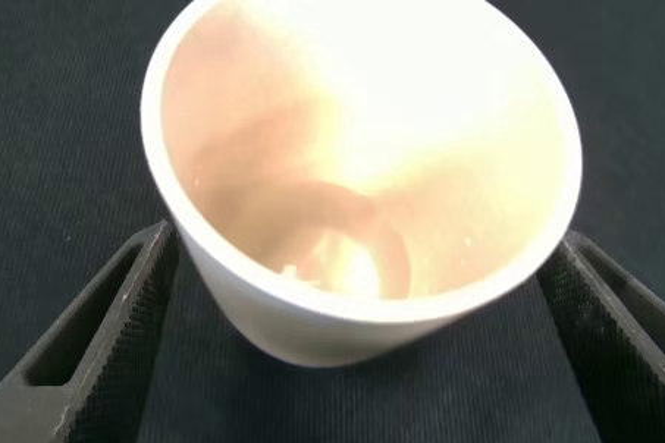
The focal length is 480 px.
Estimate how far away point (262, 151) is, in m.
0.117
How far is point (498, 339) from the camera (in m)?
0.170
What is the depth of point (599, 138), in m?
0.213
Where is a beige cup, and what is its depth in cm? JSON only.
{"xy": [360, 126], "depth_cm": 12.0}
